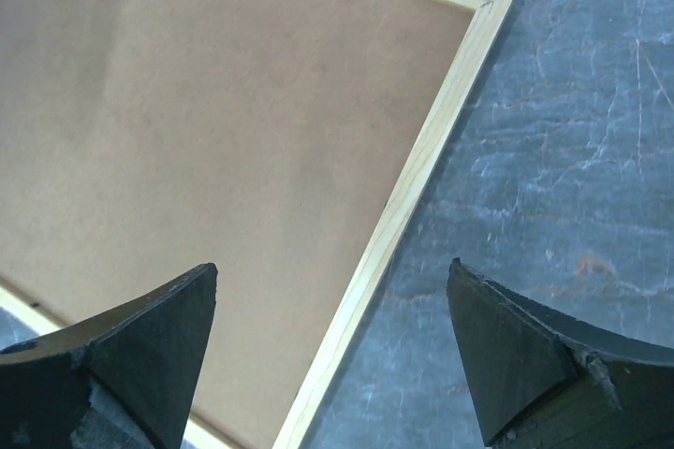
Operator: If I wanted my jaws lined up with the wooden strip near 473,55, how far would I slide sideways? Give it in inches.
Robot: right 3.1
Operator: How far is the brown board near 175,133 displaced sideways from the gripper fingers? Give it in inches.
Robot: left 4.3
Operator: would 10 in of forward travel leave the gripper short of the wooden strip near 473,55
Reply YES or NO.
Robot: NO
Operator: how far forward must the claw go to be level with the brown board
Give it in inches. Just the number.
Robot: 5.8
